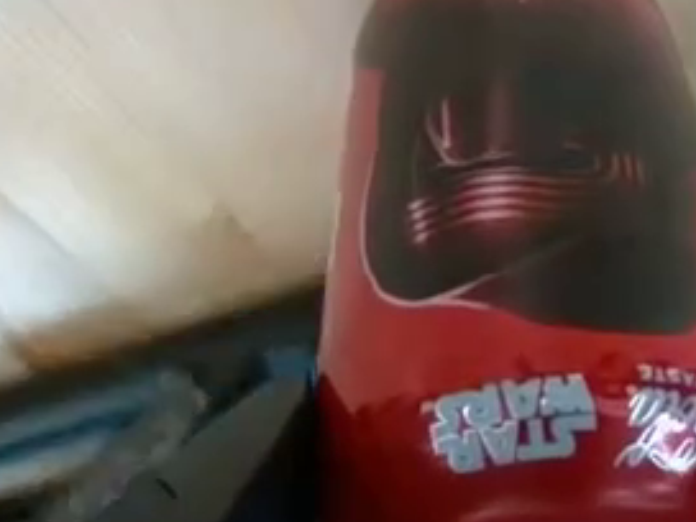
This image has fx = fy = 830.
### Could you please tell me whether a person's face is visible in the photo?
No, there is no person's face visible in the photo.

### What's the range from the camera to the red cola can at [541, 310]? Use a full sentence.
The z-distance from the camera to the red cola can at [541, 310] is 3.1 in.

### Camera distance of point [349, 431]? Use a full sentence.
The range from the camera to point [349, 431] is 3.4 in.

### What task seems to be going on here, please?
Possibly handling or picking up a drink container

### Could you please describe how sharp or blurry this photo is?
The photo is rather blurry and soft, especially in the background on the left.

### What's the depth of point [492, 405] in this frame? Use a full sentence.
From the viewpoint of this photo, point [492, 405] is 3.0 in away.

